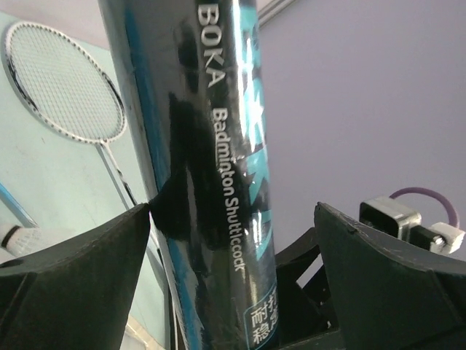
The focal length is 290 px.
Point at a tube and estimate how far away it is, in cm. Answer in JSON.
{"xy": [186, 55], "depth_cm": 10.1}
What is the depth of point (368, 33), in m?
0.688
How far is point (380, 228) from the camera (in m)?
0.228
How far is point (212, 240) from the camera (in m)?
0.126
